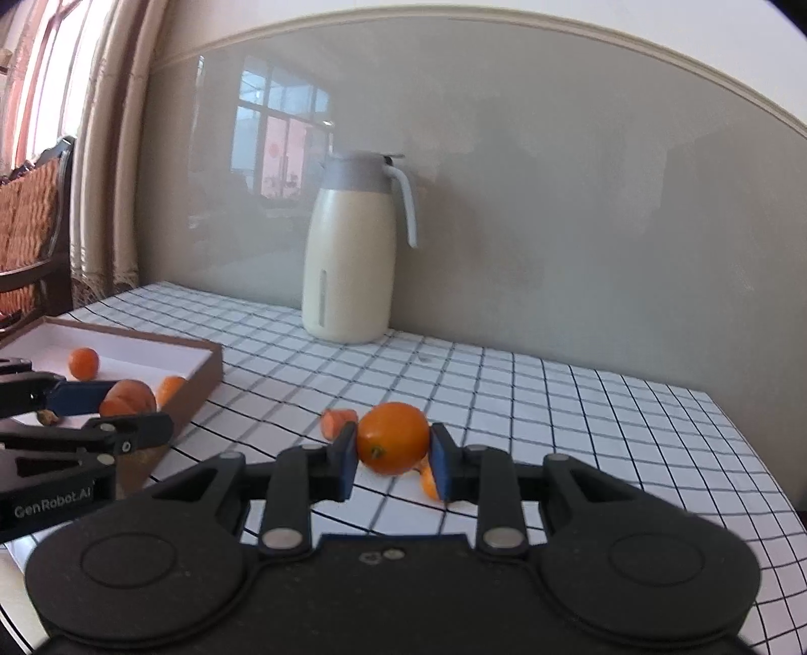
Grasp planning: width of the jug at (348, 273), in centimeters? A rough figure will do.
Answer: 12 cm.
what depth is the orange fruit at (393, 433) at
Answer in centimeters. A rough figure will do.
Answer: 13 cm.
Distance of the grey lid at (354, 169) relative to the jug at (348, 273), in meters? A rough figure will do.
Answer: 0.14 m.
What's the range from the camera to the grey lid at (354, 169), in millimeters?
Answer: 456 mm.
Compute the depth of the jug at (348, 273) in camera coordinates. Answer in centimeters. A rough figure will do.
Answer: 49 cm.
